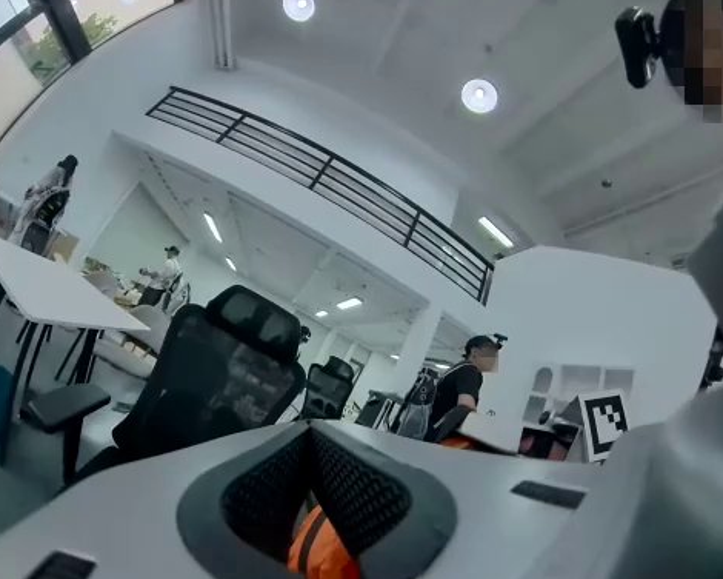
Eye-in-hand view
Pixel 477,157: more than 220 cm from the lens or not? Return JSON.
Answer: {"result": true}
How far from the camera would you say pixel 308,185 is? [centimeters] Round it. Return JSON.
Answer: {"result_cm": 292}
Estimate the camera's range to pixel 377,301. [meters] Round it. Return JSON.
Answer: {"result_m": 4.63}
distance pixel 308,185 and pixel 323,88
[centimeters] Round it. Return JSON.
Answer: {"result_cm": 215}
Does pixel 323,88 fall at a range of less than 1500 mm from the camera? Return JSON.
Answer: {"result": false}
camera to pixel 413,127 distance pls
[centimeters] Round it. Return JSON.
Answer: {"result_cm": 369}
